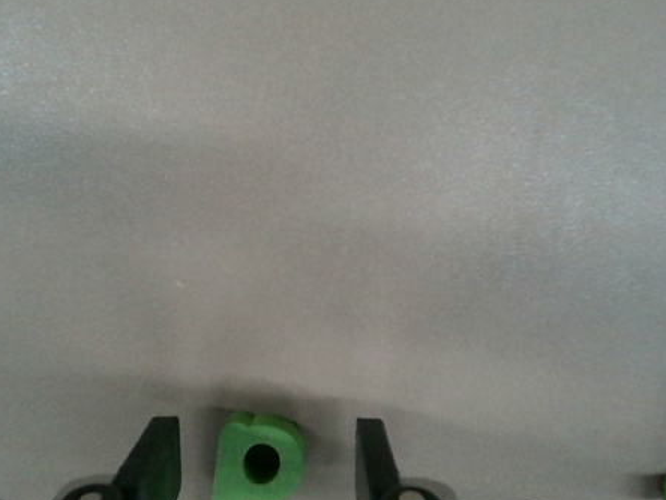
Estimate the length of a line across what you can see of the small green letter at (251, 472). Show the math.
Actual size ≈ 2.3 cm
Opposite edges: (217, 468), (300, 478)
Size in pixels = √((300 - 217)² + (478 - 468)²) = 84 px
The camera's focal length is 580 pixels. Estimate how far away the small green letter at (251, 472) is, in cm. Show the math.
Distance from the camera = focal length × actual size / size in pixels = 580 × 2.3 / 84 = 15.9 cm
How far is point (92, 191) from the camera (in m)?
0.156
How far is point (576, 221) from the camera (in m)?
0.158
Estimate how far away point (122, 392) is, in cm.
16.3
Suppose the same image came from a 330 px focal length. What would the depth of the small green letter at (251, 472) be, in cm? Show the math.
Distance from the camera = focal length × actual size / size in pixels = 330 × 2.3 / 84 = 9.0 cm
